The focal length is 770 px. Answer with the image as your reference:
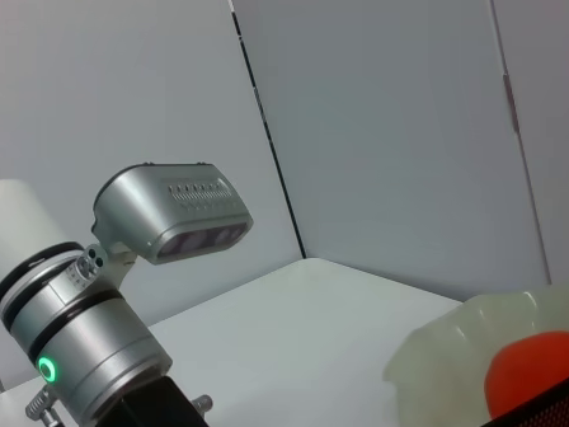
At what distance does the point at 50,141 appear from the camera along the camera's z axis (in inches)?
33.33

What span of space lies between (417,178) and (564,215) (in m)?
0.171

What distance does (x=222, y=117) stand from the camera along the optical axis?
0.945 meters

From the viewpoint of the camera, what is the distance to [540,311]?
0.589 metres

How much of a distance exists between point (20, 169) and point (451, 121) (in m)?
0.462

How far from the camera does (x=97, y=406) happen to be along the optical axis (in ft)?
1.226

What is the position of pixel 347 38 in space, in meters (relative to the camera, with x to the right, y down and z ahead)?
(0.062, -0.172, 0.764)

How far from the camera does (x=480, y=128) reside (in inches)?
25.76

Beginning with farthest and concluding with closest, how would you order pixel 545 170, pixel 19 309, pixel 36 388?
pixel 36 388
pixel 545 170
pixel 19 309

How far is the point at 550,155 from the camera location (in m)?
0.601

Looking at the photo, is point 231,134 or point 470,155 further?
point 231,134

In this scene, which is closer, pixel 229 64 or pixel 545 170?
pixel 545 170

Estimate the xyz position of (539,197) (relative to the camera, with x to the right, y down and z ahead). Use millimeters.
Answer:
(202, -13, 628)

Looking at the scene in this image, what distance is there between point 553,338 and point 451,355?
0.090 m

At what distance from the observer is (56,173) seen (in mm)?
855

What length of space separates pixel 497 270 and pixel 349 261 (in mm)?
256

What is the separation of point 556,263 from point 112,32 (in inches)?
20.93

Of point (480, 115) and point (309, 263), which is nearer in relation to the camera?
point (480, 115)

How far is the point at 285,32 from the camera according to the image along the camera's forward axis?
2.807 feet

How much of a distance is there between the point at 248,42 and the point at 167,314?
0.347m

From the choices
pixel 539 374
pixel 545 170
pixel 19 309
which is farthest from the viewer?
pixel 545 170

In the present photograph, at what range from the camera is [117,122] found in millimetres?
881

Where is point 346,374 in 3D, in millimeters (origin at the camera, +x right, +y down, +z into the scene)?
(53, 140, 672)
